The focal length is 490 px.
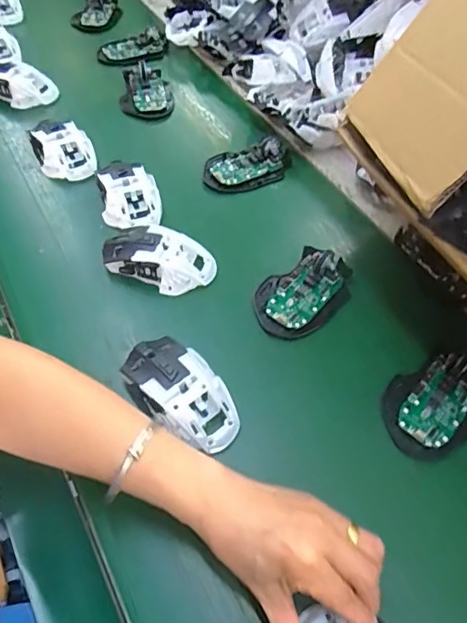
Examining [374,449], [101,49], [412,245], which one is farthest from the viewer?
[101,49]

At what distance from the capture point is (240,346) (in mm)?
537

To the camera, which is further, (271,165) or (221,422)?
(271,165)

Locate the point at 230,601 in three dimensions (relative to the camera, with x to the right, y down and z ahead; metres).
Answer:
(-0.002, 0.204, 0.343)

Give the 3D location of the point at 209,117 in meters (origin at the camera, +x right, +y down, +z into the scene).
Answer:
(-0.034, -0.275, 0.693)

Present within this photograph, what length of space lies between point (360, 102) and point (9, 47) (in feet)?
1.944

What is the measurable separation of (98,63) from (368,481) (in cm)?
71.3

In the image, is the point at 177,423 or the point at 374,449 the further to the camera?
the point at 374,449

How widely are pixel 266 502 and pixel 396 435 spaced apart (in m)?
0.145

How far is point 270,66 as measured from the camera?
0.670 m

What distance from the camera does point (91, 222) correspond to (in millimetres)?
565

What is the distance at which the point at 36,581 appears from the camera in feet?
1.144

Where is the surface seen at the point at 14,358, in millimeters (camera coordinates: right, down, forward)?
(-151, 32, 336)

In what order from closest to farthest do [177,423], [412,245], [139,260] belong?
[177,423] < [139,260] < [412,245]

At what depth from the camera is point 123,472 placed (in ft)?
1.069

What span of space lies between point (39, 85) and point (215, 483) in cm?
60.2

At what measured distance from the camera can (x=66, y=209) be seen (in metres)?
0.577

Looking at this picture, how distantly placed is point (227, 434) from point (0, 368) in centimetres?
18.0

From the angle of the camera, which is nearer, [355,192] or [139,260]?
[139,260]

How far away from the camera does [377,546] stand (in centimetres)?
31.7

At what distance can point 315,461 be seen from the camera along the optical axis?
609 mm

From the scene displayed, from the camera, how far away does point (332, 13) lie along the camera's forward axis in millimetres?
671

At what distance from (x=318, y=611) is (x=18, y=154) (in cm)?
59.6
